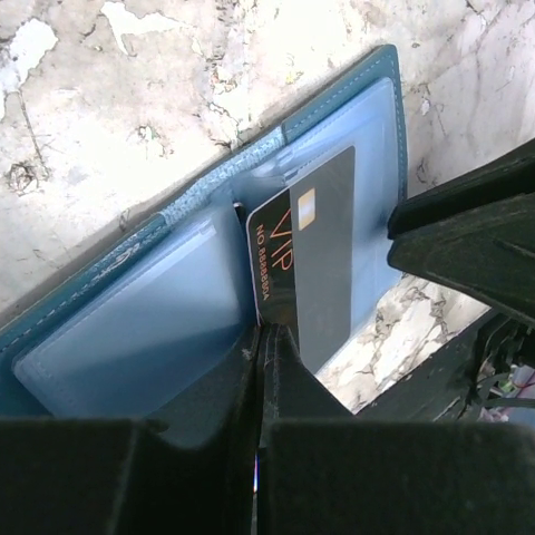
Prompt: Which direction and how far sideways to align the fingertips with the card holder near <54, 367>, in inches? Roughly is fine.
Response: left 2

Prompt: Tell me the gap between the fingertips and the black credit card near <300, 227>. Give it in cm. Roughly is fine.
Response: 3

